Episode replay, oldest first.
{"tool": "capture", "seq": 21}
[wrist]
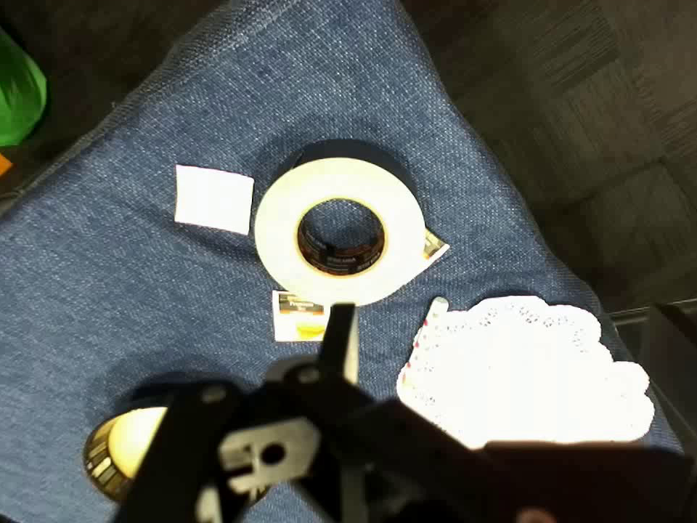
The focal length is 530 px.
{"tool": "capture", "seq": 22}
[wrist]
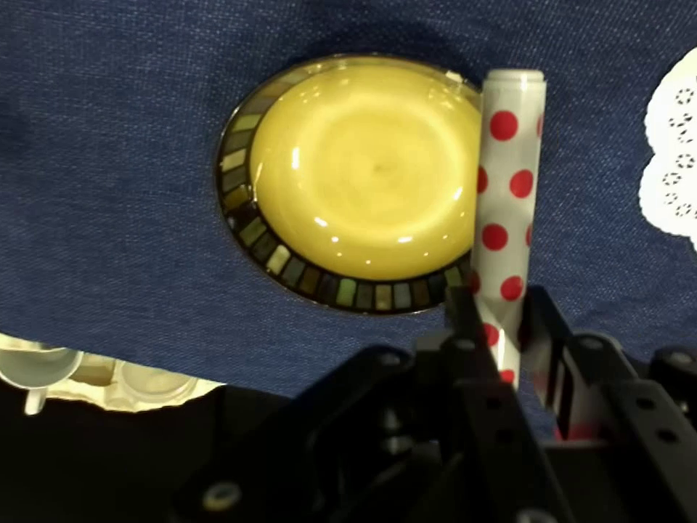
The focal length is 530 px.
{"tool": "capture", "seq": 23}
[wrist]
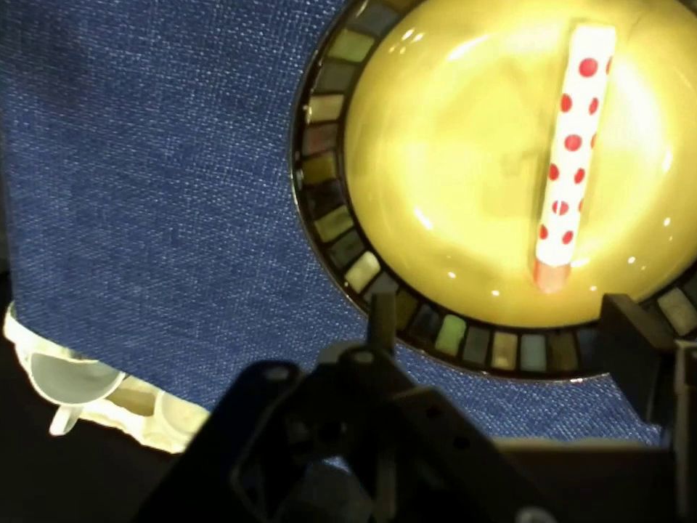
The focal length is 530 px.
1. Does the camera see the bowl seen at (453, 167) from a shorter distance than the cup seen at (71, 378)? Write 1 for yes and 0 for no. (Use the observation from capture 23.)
1
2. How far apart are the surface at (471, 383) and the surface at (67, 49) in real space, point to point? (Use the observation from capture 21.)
1.186 m
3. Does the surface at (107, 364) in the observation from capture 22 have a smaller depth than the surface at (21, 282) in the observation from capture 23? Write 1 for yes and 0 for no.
0
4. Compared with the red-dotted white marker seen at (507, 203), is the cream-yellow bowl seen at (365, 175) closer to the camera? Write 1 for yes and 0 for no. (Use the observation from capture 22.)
0
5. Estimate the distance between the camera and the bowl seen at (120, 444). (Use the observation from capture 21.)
0.628 m
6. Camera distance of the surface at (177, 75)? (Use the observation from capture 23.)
0.290 m
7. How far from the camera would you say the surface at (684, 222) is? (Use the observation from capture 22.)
0.382 m
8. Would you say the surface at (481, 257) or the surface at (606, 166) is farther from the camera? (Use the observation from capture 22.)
The surface at (606, 166)
